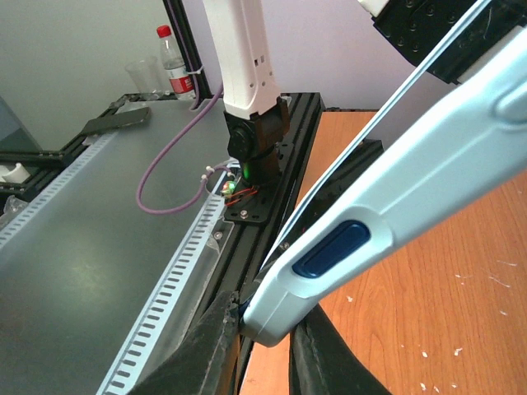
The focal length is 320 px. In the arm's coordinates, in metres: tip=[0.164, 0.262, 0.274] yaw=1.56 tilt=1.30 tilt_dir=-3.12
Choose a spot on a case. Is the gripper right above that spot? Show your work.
Case: pixel (412, 185)
Where the gripper would land: (268, 305)
Gap right in the picture ≈ 0.030 m
Gap up in the picture ≈ -0.010 m (measured parallel to the ground, though from here the point appears above the landing spot)
Picture right, in the arm's axes = (cos(yaw), sin(yaw)) = (cos(1.56), sin(1.56)) = (0.011, 1.000)
Picture up, in the arm's axes = (-sin(yaw), cos(yaw)) = (-1.000, 0.011)
Move = gap right × picture right + gap up × picture up = 0.030 × (0.011, 1.000) + (-0.010) × (-1.000, 0.011) = (0.010, 0.030) m
Goal = tip + move = (0.164, 0.262) + (0.010, 0.030) = (0.174, 0.292) m
Distance to move = √(0.010² + 0.030²) = 0.032 m
Lined up (within 0.02 m)? 0.032 ≥ 0.02, so no
